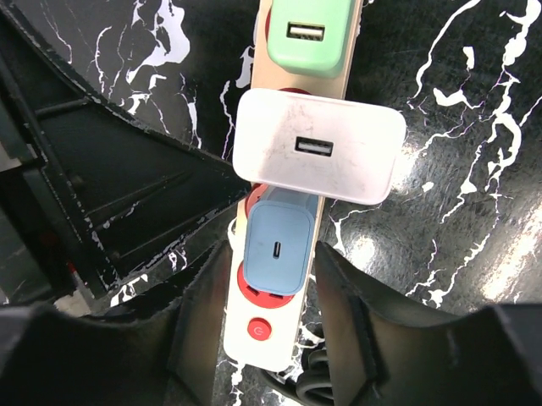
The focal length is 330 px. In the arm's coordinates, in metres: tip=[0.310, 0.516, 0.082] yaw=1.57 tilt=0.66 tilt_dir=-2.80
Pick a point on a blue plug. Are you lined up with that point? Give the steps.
Blue plug: at (275, 241)
Going straight down, the gripper lands at: (270, 249)
Error right in the image ≈ 0.005 m
Error up in the image ≈ 0.008 m
Image right, in the arm's axes = (cos(yaw), sin(yaw)) = (cos(1.57), sin(1.57)) = (0.001, 1.000)
Image up, in the arm's axes = (-sin(yaw), cos(yaw)) = (-1.000, 0.001)
Move = error right × image right + error up × image up = 0.005 × (0.001, 1.000) + 0.008 × (-1.000, 0.001) = (-0.008, 0.005) m
New position = tip + move = (0.310, 0.516) + (-0.008, 0.005) = (0.302, 0.521) m
Distance to move = √((-0.008)² + 0.005²) = 0.009 m
Lined up (within 0.02 m)? 0.009 < 0.02, so yes
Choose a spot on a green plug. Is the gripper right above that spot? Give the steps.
Green plug: at (305, 35)
Going straight down, the gripper lands at: (270, 249)
Error right in the image ≈ 0.017 m
Error up in the image ≈ 0.084 m
Image right, in the arm's axes = (cos(yaw), sin(yaw)) = (cos(1.57), sin(1.57)) = (0.001, 1.000)
Image up, in the arm's axes = (-sin(yaw), cos(yaw)) = (-1.000, 0.001)
Move = error right × image right + error up × image up = 0.017 × (0.001, 1.000) + 0.084 × (-1.000, 0.001) = (-0.084, 0.017) m
New position = tip + move = (0.310, 0.516) + (-0.084, 0.017) = (0.226, 0.533) m
Distance to move = √((-0.084)² + 0.017²) = 0.086 m
Lined up (within 0.02 m)? 0.086 ≥ 0.02, so no
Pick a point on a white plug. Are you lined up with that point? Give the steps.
White plug: at (318, 148)
Going straight down, the gripper lands at: (270, 249)
Error right in the image ≈ 0.024 m
Error up in the image ≈ 0.047 m
Image right, in the arm's axes = (cos(yaw), sin(yaw)) = (cos(1.57), sin(1.57)) = (0.001, 1.000)
Image up, in the arm's axes = (-sin(yaw), cos(yaw)) = (-1.000, 0.001)
Move = error right × image right + error up × image up = 0.024 × (0.001, 1.000) + 0.047 × (-1.000, 0.001) = (-0.047, 0.024) m
New position = tip + move = (0.310, 0.516) + (-0.047, 0.024) = (0.263, 0.540) m
Distance to move = √((-0.047)² + 0.024²) = 0.053 m
Lined up (within 0.02 m)? 0.053 ≥ 0.02, so no
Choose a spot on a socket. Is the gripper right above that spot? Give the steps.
Socket: at (279, 336)
Going straight down, the gripper lands at: (270, 249)
Error right in the image ≈ -0.006 m, ignoring height (the point only appears right of the landing spot because of the viewpoint)
Error up in the image ≈ -0.074 m
Image right, in the arm's axes = (cos(yaw), sin(yaw)) = (cos(1.57), sin(1.57)) = (0.001, 1.000)
Image up, in the arm's axes = (-sin(yaw), cos(yaw)) = (-1.000, 0.001)
Move = error right × image right + error up × image up = -0.006 × (0.001, 1.000) + (-0.074) × (-1.000, 0.001) = (0.074, -0.006) m
New position = tip + move = (0.310, 0.516) + (0.074, -0.006) = (0.384, 0.510) m
Distance to move = √(0.074² + (-0.006)²) = 0.074 m
Lined up (within 0.02 m)? 0.074 ≥ 0.02, so no
